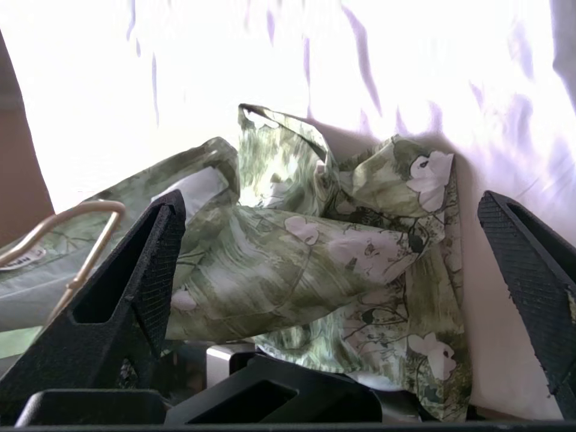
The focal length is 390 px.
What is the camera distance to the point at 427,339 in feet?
1.169

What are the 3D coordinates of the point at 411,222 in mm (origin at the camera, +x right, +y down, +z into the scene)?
(106, 5, 325)

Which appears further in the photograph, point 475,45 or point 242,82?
point 242,82

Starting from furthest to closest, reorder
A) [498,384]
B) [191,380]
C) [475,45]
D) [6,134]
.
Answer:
[6,134], [191,380], [498,384], [475,45]

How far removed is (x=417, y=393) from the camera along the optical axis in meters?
0.379

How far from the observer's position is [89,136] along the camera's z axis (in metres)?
0.672

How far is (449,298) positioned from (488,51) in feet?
0.652

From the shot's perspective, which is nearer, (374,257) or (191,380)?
(374,257)

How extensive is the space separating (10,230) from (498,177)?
64.30 inches

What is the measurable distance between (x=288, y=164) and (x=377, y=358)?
9.00 inches

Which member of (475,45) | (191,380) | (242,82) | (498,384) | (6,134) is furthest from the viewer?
(6,134)

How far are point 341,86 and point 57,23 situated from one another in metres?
0.549

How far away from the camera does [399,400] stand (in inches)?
16.74

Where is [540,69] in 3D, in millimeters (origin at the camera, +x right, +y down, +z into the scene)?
(174, -101, 257)

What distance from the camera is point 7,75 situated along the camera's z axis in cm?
140.9

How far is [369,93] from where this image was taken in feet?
1.117

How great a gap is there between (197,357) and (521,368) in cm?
53.0

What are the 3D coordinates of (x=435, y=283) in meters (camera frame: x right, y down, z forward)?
(0.131, 0.060, 0.337)

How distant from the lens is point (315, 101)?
1.236 feet

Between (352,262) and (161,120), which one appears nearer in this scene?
(352,262)

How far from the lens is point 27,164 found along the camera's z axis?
1.468 m

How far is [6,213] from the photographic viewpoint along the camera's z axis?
56.03 inches

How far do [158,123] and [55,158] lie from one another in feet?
1.142
